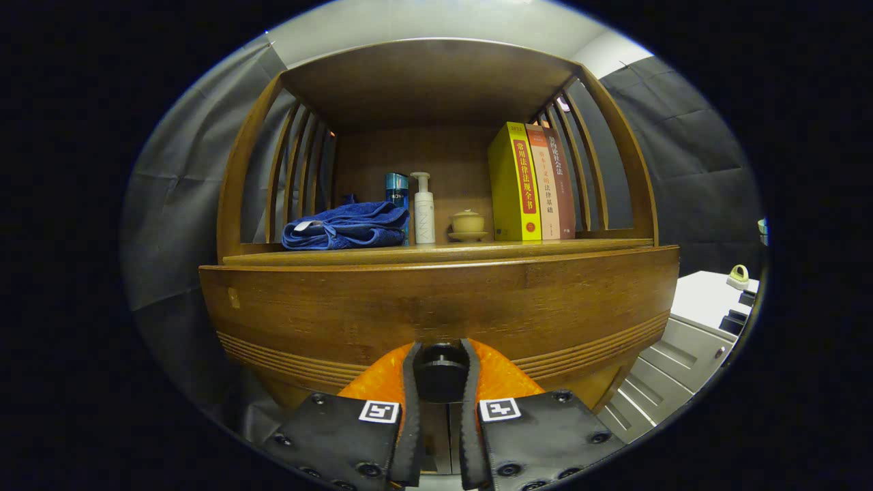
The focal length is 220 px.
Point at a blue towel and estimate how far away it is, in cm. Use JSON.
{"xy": [356, 226], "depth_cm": 27.2}
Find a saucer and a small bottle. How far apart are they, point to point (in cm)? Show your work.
Saucer: pixel (462, 236), depth ~ 46.5 cm
Small bottle: pixel (395, 179), depth ~ 45.7 cm
Difference across the image ~ 20.3 cm
Depth difference = 46.5 - 45.7 = 0.8 cm
Distance = sqrt(difference across the image**2 + depth difference**2) = sqrt(20.3**2 + 0.8**2) = 20.3 cm
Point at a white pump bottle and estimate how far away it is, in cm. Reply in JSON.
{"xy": [425, 234], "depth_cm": 49.2}
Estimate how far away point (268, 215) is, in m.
0.280
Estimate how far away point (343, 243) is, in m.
0.274
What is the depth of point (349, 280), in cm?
14.6
